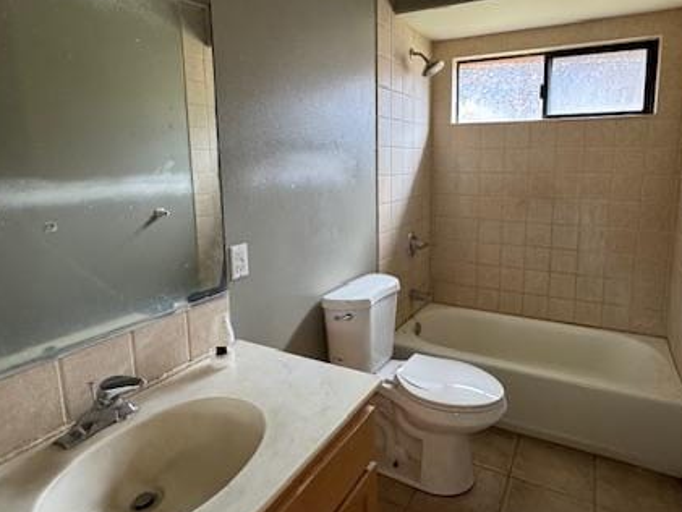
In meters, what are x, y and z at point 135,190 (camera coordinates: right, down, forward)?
(-0.50, -0.17, 1.10)

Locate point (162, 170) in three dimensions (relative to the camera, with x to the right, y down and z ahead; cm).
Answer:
(-46, -23, 115)

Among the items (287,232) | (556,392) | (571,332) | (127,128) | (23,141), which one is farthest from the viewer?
(571,332)

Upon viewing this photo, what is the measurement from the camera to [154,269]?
1.17m

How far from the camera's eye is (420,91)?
243 cm

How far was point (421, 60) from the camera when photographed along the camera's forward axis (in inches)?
93.9

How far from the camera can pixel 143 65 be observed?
1.07 m

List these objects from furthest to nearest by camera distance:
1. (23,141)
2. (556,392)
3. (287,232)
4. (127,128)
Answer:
(556,392)
(287,232)
(127,128)
(23,141)

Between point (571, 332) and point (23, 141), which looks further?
point (571, 332)

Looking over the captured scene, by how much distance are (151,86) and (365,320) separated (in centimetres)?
114

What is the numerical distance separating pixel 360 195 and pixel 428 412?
991mm

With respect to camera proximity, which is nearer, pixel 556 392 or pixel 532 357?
pixel 556 392

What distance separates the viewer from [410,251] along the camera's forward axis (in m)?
2.53

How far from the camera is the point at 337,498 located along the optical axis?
3.15 ft

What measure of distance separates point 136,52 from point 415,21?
163 centimetres

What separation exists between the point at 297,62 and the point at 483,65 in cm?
154

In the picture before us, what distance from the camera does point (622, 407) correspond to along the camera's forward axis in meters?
1.76

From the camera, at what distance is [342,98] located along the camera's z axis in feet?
5.72

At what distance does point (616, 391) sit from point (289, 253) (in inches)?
61.7

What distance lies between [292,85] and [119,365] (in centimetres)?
102

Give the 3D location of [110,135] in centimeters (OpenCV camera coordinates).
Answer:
(-53, -29, 104)

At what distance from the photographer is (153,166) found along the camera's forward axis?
113 centimetres
